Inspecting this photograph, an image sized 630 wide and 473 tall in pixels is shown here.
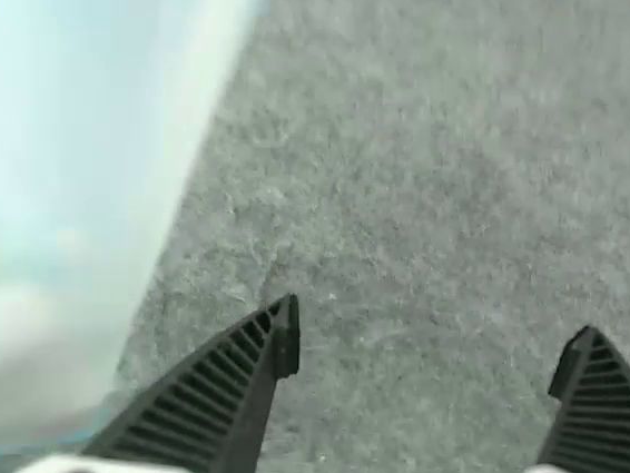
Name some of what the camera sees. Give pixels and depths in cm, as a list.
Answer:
- pouch (69, 176): 26.6 cm

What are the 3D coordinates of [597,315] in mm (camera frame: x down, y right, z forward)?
(43, 153, 268)

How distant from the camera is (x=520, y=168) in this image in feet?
0.951

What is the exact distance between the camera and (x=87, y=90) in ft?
0.922

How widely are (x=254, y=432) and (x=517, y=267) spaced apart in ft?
0.695

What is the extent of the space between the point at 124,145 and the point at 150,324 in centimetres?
9.8

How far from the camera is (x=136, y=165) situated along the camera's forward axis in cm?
27.1

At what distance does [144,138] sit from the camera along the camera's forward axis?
0.276m

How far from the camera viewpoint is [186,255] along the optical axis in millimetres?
259

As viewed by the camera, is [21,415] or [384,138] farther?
[384,138]

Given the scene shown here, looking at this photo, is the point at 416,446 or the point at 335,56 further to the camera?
the point at 335,56

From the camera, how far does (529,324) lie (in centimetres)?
26.3

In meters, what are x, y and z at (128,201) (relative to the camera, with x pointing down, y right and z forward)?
(-0.018, -0.097, 0.265)

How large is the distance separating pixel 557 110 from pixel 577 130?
0.017m

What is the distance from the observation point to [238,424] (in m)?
0.089

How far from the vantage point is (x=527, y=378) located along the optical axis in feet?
0.835

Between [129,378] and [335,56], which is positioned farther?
[335,56]

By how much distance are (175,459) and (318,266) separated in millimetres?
184
